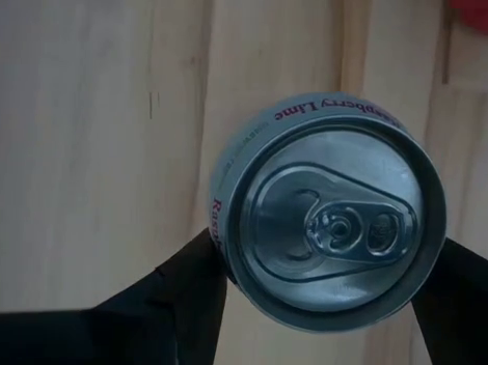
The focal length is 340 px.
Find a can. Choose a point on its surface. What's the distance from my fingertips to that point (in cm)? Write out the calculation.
Where the fingertips would meet: pixel (311, 237), depth: about 10.9 cm
Can: pixel (327, 203), depth: about 7.9 cm
Ahead = object depth - fingertip depth = 7.9 - 10.9 = -3.0 cm
Right of the fingertips: about 0.1 cm
Down from the fingertips: about -1.3 cm
Distance = sqrt(ahead^2 + right^2 + down^2) = sqrt((-3.0)^2 + 0.1^2 + (-1.3)^2) = 3.3 cm
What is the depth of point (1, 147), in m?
0.195
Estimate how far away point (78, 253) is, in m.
0.200
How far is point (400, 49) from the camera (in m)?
0.206
